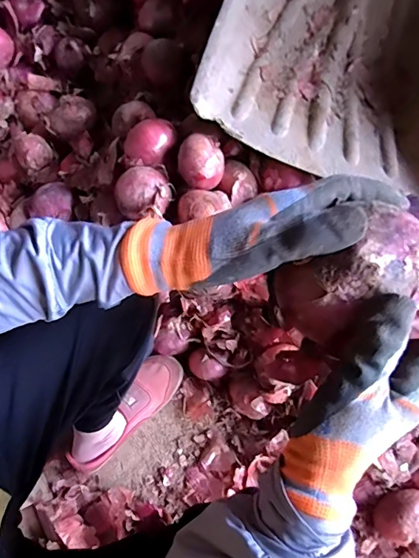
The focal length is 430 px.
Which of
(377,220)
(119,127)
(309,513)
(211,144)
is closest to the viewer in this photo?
(309,513)

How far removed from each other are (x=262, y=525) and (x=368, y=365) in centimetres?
12.0

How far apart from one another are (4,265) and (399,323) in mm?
250

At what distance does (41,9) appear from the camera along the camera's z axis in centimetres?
94.4

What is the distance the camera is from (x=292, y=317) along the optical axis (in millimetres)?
282

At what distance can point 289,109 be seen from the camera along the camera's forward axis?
28.07 inches

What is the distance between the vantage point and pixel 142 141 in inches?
25.68

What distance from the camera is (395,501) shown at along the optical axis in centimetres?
64.7

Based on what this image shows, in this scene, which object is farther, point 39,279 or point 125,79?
point 125,79

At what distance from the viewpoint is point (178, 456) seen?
2.323 feet

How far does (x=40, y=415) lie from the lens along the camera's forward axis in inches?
14.65

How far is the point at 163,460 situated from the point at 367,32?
792mm

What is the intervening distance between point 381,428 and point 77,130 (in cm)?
73.3

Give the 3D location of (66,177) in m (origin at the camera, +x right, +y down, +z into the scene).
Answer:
(-0.255, -0.173, 0.758)

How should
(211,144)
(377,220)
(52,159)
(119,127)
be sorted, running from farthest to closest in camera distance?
(52,159) → (119,127) → (211,144) → (377,220)

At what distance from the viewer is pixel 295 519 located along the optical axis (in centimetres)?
24.3

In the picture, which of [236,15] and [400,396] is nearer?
[400,396]

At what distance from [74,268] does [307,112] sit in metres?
0.550

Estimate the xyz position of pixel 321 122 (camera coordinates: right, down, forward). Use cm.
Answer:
(16.8, -23.3, 72.0)

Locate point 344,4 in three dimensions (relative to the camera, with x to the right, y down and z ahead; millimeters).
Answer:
(208, -429, 775)

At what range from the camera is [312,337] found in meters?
0.279

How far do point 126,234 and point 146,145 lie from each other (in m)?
0.399

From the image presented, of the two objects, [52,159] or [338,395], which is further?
[52,159]
